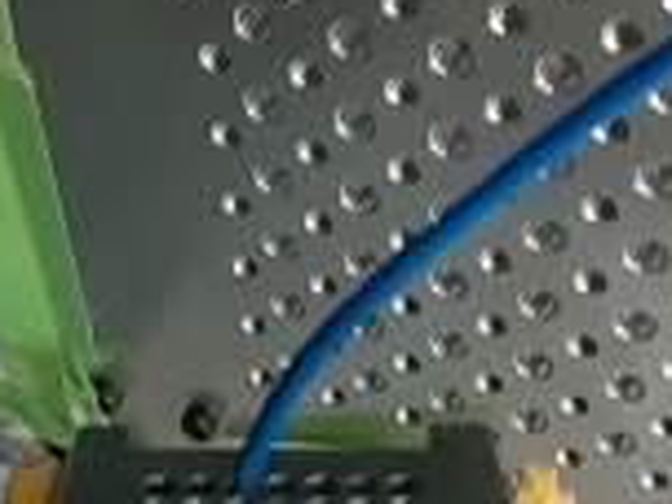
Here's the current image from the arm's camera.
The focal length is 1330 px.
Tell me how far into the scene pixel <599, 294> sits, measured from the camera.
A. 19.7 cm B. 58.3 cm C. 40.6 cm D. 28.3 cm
D.
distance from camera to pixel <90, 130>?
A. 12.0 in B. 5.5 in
A.
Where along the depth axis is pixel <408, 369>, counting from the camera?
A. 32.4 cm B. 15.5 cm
A.
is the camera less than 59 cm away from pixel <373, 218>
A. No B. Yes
B.
